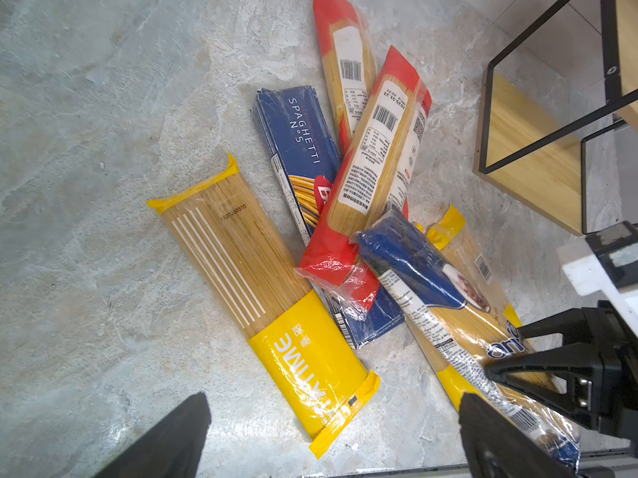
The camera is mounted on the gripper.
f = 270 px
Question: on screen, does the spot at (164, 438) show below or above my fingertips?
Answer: The spot at (164, 438) appears below the fingertips in the 2D image.

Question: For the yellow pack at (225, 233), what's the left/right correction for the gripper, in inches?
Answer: 4.0 in to the left or so.

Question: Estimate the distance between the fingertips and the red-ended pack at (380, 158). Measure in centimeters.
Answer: 24.4 cm, roughly.

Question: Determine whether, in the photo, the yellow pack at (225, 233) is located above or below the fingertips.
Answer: In the photo, the yellow pack at (225, 233) is above the fingertips.

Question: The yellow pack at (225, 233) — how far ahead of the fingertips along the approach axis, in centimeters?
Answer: Approx. 16.0 cm.

